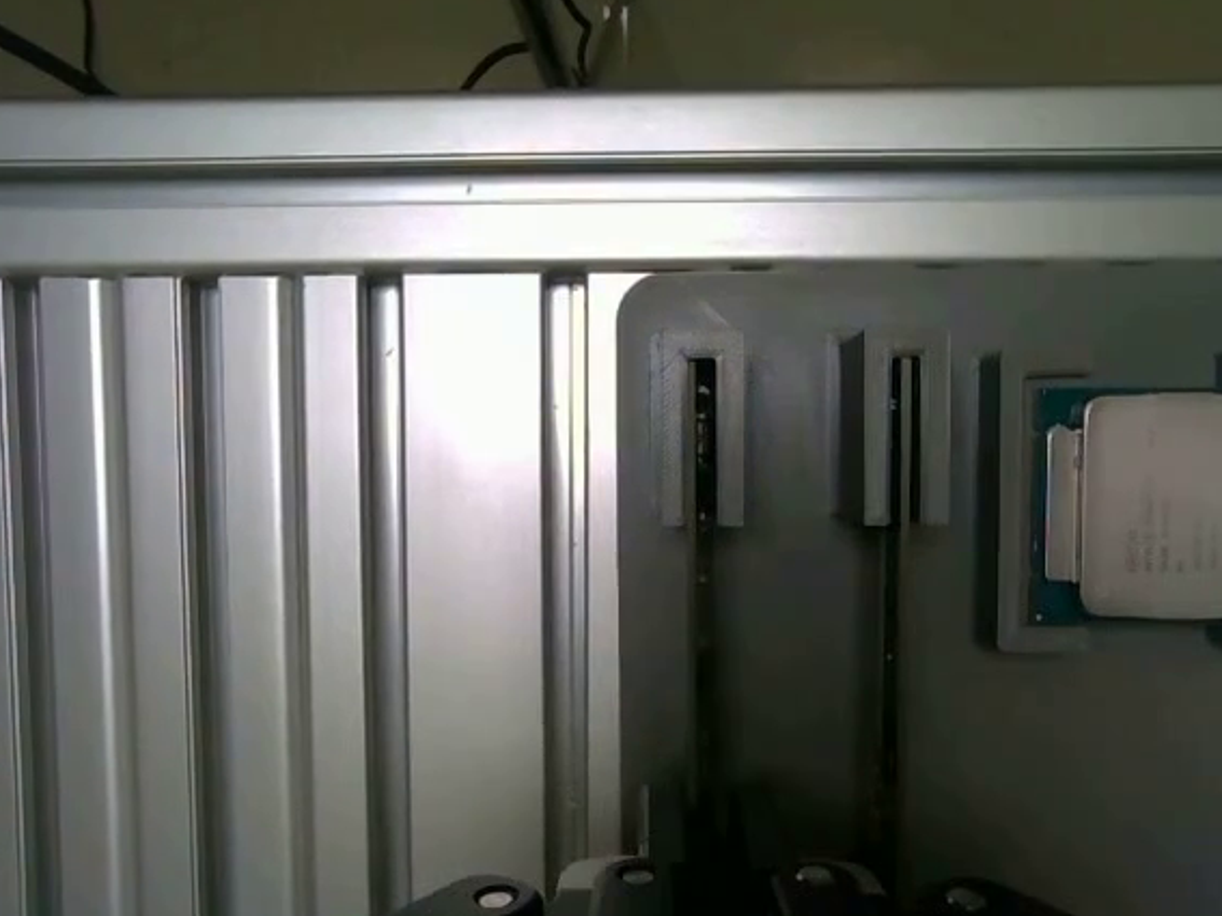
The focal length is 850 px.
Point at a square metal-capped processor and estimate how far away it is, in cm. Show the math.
Position in the image: (1184, 477)
Edges: (1182, 619), (1186, 393)
Apparent size = √((1186 − 1182)² + (619 − 393)²) = 226 px
Physical size ≈ 4.2 cm
Depth = focal length × physical size ÷ apparent size = 850 × 4.2 ÷ 226 = 15.8 cm
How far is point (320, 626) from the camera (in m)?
0.185
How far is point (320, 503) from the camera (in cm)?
18.4
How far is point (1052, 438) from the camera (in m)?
0.158
